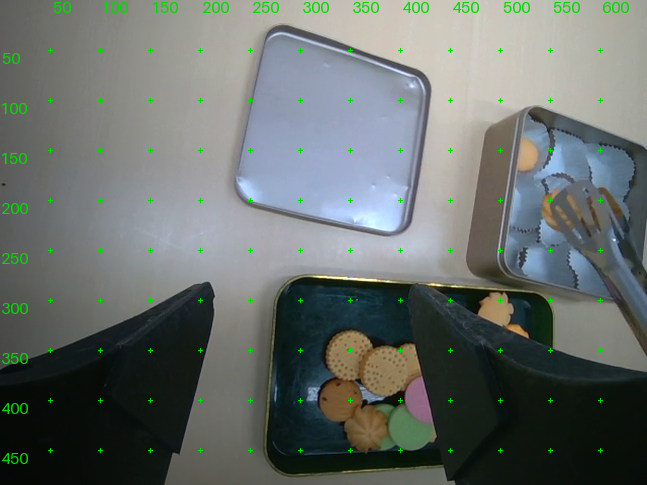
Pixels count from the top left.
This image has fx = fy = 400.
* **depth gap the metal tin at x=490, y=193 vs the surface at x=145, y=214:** 2.5in
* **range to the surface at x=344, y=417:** 15.0in
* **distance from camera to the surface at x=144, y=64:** 14.4in
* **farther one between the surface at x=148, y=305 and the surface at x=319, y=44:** the surface at x=319, y=44
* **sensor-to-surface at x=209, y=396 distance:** 14.2in
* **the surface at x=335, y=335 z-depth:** 15.3in
